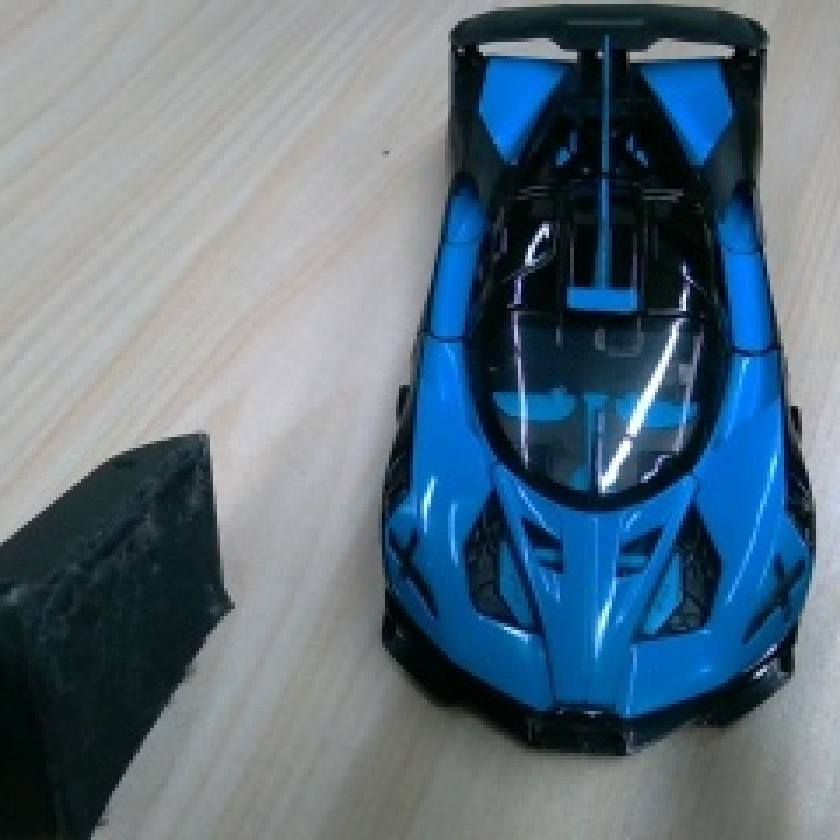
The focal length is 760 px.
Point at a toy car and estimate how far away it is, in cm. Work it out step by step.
Pixel: (596, 491)
Edge pixels: (411, 379), (782, 379)
Size in the image = 782 - 411 = 371 px
Real size: about 6.3 cm
Distance = focal length * real size / size in the image = 760 * 6.3 / 371 = 12.9 cm
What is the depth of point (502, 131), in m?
0.154
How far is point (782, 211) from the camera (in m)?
0.179
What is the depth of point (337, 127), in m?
0.204
